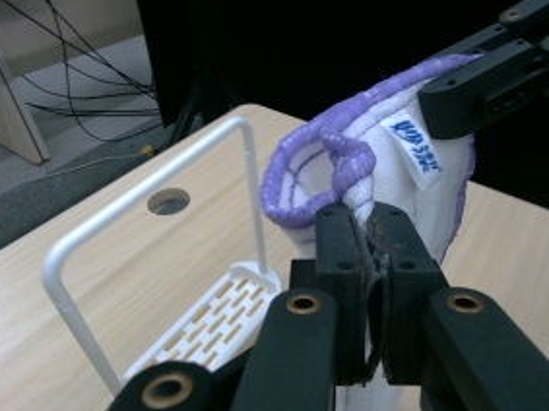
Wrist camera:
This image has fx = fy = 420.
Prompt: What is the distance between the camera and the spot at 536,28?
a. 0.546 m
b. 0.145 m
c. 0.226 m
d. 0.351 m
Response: b

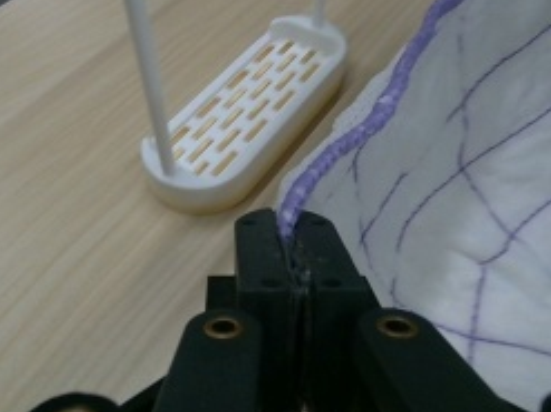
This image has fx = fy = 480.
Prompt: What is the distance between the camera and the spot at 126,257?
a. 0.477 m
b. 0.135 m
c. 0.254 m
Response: c

